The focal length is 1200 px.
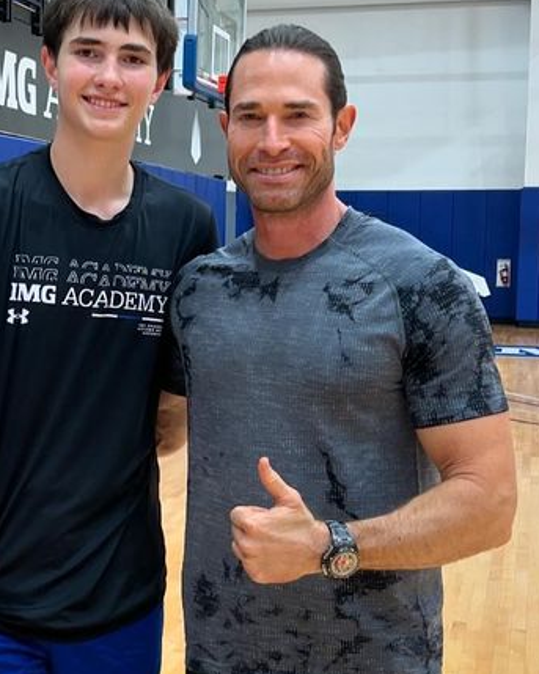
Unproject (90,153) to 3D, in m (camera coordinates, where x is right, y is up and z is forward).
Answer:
(-0.27, 0.28, 1.79)

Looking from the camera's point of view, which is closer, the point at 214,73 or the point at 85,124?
the point at 85,124

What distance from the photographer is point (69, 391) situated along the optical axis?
1.74 m

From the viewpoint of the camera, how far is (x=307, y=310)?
1622 mm

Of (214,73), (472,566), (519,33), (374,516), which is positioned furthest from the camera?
(519,33)

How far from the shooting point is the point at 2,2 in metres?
9.11

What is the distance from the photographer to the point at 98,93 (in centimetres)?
176

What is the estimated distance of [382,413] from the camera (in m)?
1.62

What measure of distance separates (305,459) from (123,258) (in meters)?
0.42

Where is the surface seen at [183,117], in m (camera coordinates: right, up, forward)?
(-1.01, 2.56, 13.93)

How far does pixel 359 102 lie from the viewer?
65.2 feet

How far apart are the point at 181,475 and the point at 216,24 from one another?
689 cm

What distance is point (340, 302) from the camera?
5.30 feet

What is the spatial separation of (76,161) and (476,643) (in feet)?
11.4

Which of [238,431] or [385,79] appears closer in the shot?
[238,431]

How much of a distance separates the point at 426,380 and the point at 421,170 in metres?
19.4

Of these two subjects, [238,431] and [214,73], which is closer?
[238,431]

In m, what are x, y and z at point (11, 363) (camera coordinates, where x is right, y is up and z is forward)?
(-0.38, -0.04, 1.73)

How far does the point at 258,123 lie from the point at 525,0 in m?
19.4

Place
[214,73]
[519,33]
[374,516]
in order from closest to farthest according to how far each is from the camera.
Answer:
1. [374,516]
2. [214,73]
3. [519,33]

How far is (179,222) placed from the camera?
1.86 metres

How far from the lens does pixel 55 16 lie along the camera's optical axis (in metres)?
1.79

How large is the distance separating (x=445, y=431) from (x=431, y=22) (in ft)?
64.4
